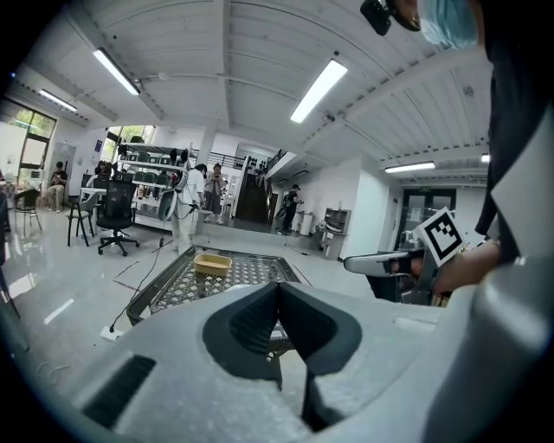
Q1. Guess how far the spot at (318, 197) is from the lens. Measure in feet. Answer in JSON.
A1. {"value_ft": 14.7}

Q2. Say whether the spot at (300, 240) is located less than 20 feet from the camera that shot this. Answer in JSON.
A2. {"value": true}

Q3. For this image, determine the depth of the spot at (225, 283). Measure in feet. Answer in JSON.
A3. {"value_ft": 1.6}

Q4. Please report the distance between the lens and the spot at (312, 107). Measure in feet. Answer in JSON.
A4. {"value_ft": 4.8}

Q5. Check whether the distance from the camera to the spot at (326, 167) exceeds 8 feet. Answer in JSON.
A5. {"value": true}

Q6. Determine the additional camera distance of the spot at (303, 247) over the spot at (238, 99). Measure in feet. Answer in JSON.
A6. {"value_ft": 6.0}

